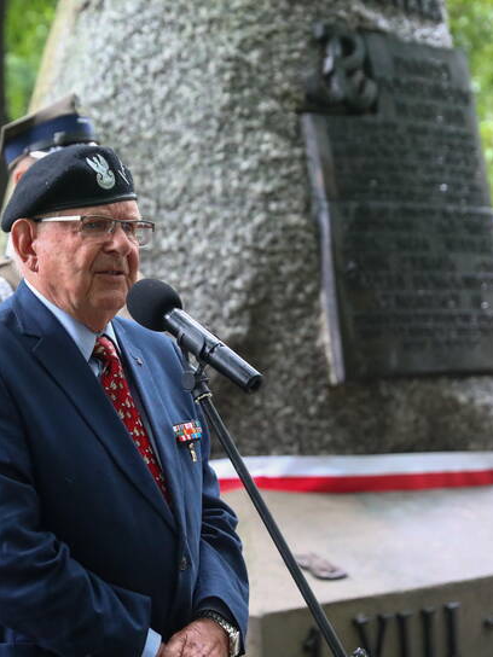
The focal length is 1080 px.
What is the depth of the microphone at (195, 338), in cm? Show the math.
Opposite edges: (128, 292), (262, 379)
Real size across the line of sight ≈ 32.7 cm
Apparent size = √((262 − 128)² + (379 − 292)²) = 160 px
Distance = focal length × real size ÷ apparent size = 1080 × 32.7 ÷ 160 = 220.7 cm
